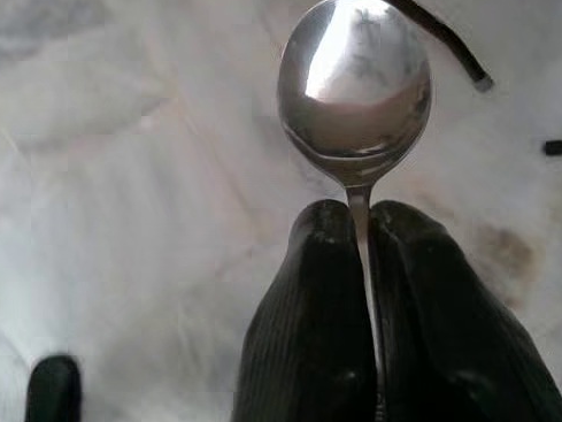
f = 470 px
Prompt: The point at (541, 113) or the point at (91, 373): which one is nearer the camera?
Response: point at (91, 373)

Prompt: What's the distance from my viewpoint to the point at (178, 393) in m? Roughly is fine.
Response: 0.65

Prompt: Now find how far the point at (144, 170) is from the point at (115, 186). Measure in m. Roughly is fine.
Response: 0.05

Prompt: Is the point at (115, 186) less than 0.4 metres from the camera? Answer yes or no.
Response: No

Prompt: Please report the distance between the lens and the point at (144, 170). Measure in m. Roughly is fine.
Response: 0.71

